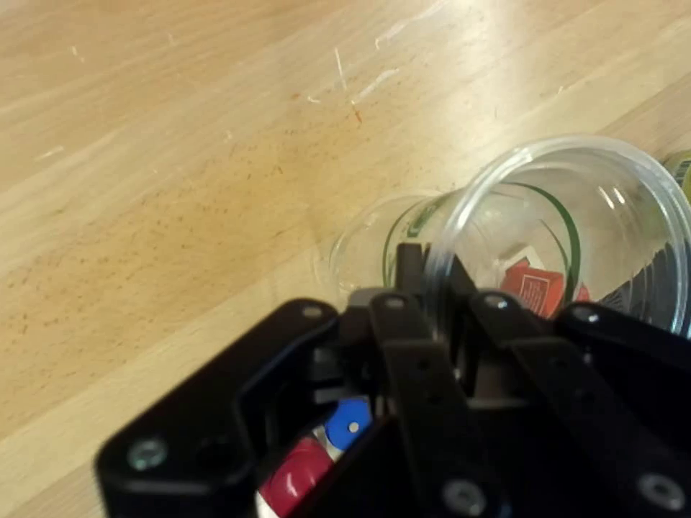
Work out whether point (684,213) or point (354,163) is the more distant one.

point (354,163)

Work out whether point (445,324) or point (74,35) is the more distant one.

point (74,35)

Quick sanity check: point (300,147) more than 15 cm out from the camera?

yes

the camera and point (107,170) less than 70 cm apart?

yes

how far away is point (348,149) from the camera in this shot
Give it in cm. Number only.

36.5

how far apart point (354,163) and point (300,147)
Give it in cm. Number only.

3.9

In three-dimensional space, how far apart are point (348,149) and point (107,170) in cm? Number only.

15.6

